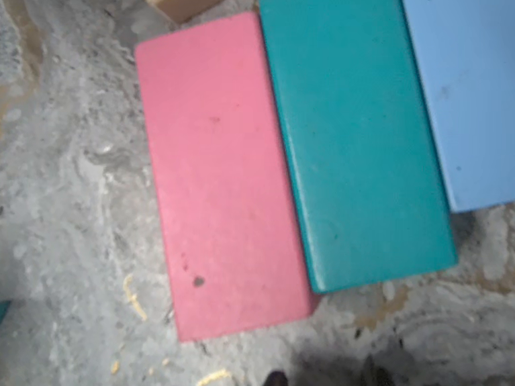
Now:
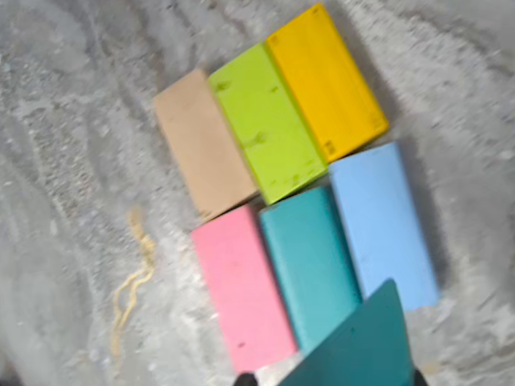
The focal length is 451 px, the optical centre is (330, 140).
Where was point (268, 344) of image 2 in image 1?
[242, 200]
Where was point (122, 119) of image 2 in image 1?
out of view
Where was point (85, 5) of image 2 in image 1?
out of view
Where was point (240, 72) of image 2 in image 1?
out of view
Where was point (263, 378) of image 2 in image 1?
[227, 279]
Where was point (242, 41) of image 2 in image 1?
out of view
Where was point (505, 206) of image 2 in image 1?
out of view
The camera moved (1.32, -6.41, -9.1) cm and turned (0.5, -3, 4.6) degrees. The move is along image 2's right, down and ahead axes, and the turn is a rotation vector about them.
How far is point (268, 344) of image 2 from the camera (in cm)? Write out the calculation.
Same point in image 1: (242, 200)
Lens distortion: small, but non-square pixels can throw off triangulation
Depth ~ 18.4 cm
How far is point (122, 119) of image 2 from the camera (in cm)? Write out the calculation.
Same point in image 1: out of view, so can't triangulate
Depth ~ 22.0 cm
